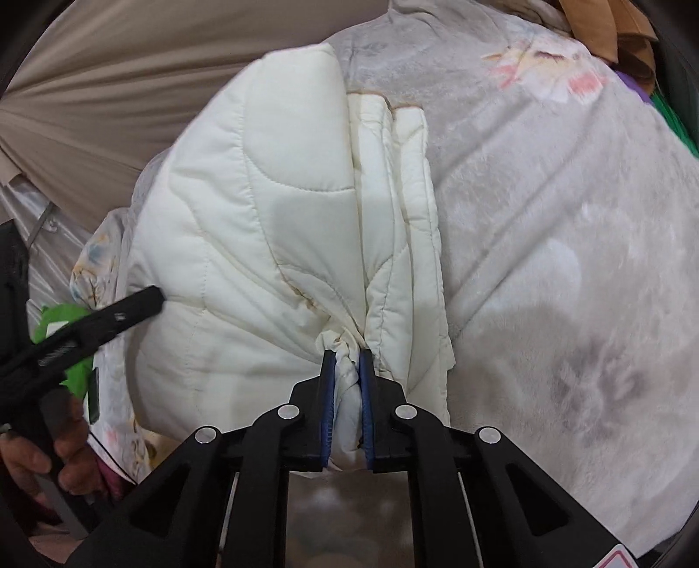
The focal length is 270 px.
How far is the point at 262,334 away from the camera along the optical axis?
12.5 centimetres

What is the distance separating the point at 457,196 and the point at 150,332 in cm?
23.2

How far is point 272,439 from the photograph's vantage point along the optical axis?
0.064 m

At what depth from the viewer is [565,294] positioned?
117mm

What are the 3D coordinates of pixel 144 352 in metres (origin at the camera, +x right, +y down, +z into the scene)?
(-0.140, 0.039, 0.141)

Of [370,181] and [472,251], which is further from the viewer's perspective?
[472,251]

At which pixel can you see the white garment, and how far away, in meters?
(271,218), 0.119 meters

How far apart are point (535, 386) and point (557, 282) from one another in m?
0.060

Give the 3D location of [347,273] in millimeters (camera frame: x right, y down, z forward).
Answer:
(-2, -9, 120)

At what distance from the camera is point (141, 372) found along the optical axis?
14.0cm

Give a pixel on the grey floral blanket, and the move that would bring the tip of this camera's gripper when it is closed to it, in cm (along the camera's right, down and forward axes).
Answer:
[545,218], offset (12.4, -8.6, 0.8)

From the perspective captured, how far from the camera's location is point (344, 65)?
1.140ft

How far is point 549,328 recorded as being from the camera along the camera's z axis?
11.7cm

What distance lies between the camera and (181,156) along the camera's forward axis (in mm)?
131

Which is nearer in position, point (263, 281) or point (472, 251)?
point (263, 281)

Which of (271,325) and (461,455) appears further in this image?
(271,325)

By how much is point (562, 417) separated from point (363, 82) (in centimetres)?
44.0

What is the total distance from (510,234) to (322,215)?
115 mm

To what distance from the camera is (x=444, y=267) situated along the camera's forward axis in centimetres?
16.2
